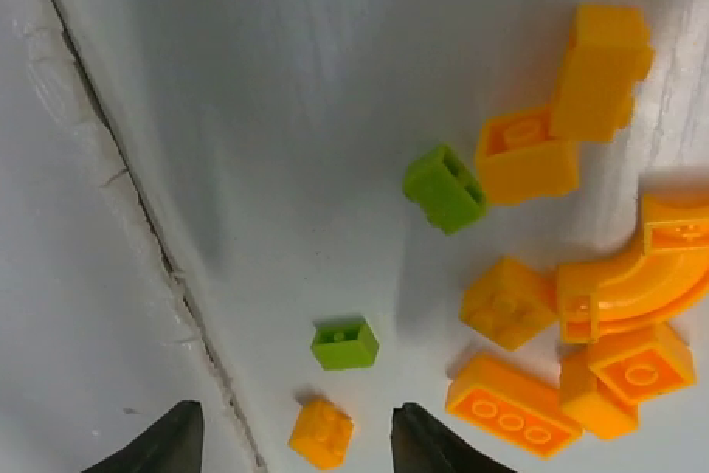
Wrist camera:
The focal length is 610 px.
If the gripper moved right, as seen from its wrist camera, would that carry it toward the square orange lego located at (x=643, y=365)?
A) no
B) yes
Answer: B)
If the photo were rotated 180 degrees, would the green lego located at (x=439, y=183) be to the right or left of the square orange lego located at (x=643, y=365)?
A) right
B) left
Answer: A)
